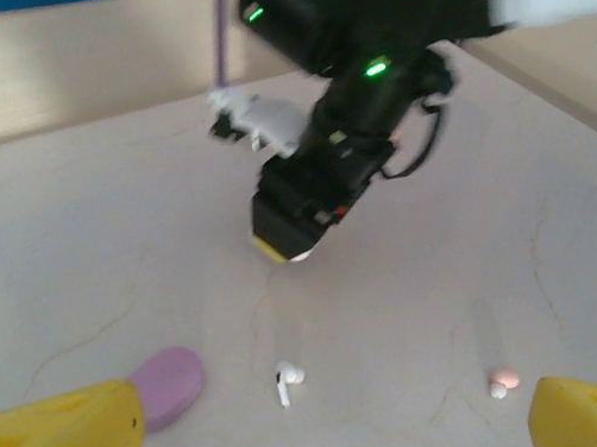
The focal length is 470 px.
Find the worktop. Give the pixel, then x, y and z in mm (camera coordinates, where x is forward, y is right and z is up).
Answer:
(447, 289), at (421, 137, -61)

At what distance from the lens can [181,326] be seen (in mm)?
384

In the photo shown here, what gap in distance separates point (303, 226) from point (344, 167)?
5.7 centimetres

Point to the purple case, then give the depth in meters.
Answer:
[168, 386], 0.324 meters

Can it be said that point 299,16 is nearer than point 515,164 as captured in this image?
Yes

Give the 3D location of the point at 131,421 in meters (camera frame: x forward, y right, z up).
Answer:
(0.094, -0.033, -0.039)

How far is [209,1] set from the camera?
57.5 centimetres

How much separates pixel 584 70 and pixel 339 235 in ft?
1.681

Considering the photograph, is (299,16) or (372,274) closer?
(299,16)

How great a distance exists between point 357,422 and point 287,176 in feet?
0.604

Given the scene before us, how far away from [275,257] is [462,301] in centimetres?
17.5

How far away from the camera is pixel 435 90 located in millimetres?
283

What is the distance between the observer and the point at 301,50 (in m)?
0.282

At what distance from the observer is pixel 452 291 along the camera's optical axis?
1.378ft

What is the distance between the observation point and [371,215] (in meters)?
0.484

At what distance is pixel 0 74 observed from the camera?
0.507 metres

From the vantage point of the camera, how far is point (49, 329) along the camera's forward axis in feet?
1.236

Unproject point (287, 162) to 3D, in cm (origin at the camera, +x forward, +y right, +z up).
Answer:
(33.9, -0.8, 4.4)

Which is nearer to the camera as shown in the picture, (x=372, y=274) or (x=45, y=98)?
(x=372, y=274)
